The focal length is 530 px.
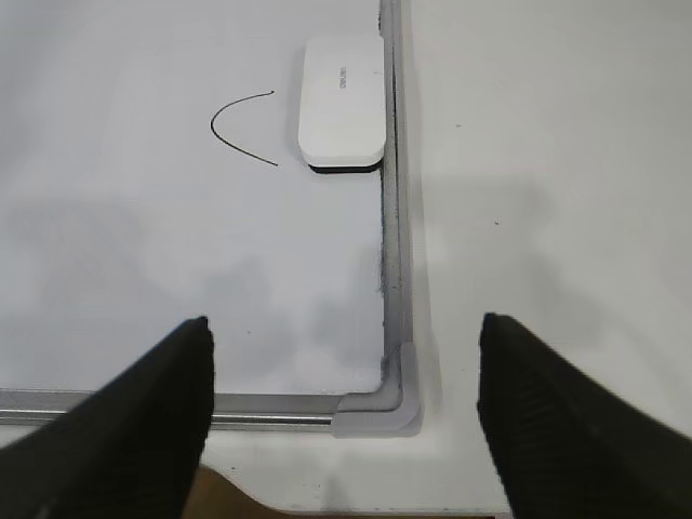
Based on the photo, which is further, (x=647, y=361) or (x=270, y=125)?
(x=270, y=125)

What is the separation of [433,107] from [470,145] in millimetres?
49

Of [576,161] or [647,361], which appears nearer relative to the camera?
[647,361]

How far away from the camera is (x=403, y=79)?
1.465 feet

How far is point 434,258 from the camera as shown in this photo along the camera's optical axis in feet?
1.162

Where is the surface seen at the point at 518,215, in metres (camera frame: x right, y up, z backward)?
(0.118, 0.017, -0.371)

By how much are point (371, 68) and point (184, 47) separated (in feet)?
0.588

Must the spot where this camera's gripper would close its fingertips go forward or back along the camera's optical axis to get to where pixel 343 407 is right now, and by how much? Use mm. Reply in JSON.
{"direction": "forward", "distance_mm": 168}

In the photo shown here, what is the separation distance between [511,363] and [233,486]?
23.6 centimetres

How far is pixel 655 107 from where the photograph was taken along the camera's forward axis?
420 millimetres

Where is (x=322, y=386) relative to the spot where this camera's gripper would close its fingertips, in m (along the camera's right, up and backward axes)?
(-0.013, -0.057, -0.179)

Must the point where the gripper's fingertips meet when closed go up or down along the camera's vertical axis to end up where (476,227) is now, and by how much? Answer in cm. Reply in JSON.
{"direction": "up", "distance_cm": 3.4}

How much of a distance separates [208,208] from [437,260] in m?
0.163

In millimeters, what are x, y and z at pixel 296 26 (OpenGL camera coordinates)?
(-47, 192, -480)

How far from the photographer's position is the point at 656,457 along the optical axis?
2.68 inches

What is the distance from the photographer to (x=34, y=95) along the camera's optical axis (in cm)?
44.6

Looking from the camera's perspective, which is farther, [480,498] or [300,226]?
[300,226]

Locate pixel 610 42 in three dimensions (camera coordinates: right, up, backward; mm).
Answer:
(227, 171, -464)

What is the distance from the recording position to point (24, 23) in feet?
1.644

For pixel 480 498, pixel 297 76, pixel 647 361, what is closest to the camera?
pixel 480 498

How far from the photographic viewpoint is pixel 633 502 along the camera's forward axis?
0.060 metres

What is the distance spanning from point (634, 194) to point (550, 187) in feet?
0.185

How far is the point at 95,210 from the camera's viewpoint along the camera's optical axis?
376 mm

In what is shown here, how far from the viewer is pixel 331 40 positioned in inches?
16.87

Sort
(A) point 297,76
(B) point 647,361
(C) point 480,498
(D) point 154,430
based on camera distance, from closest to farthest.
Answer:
1. (D) point 154,430
2. (C) point 480,498
3. (B) point 647,361
4. (A) point 297,76

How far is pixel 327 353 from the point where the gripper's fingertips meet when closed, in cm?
19.5

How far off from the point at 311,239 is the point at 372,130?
8.9cm
